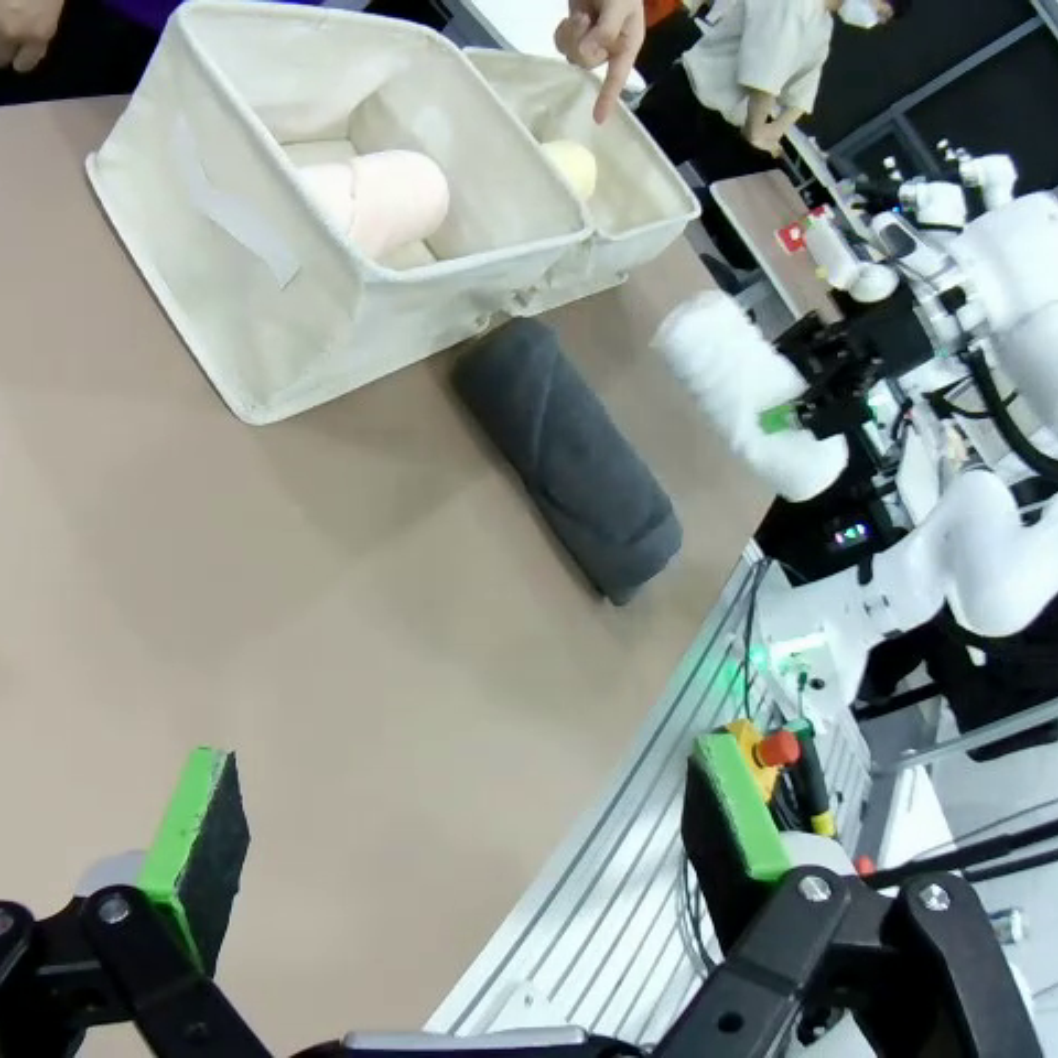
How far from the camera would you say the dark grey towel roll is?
555 millimetres.
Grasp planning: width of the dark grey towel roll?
78 millimetres.
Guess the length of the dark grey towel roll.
207 millimetres.
